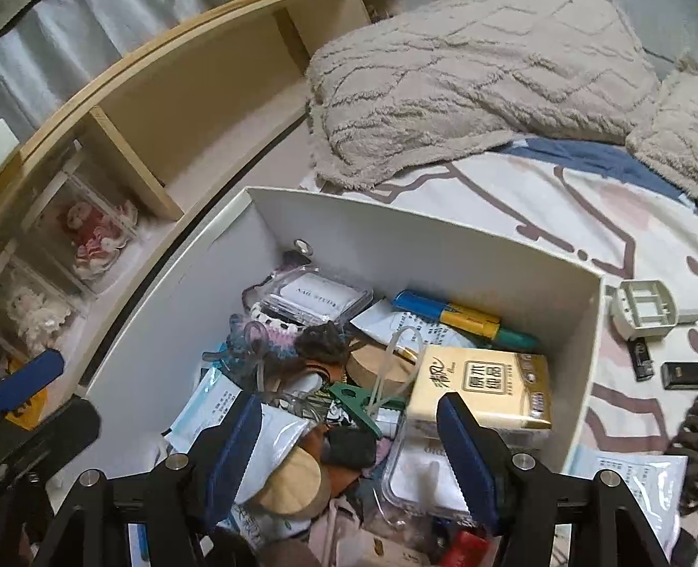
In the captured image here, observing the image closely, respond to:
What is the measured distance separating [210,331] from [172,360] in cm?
4.3

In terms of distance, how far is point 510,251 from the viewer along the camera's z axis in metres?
0.16

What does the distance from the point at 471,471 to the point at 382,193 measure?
33.9 centimetres

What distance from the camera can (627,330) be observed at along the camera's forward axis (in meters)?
0.18

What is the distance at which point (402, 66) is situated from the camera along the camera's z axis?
14.53 inches

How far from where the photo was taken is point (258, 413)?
10.6cm

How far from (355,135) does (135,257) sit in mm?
405

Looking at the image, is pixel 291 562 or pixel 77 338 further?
pixel 77 338

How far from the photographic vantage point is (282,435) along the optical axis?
171mm

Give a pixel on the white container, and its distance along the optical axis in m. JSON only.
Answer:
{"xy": [453, 248], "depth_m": 0.185}

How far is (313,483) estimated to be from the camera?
15.4 cm

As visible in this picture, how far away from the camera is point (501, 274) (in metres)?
0.18

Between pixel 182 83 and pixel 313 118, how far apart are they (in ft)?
1.35

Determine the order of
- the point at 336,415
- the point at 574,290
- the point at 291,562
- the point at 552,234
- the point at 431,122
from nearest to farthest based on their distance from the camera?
the point at 291,562 → the point at 574,290 → the point at 336,415 → the point at 552,234 → the point at 431,122

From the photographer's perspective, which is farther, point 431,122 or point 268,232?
point 431,122

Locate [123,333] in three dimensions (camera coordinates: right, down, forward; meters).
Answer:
(-0.162, 0.032, 0.189)

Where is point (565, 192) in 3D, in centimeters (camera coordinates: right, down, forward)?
(23.7, -10.7, 29.0)

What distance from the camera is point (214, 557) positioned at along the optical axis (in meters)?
0.12
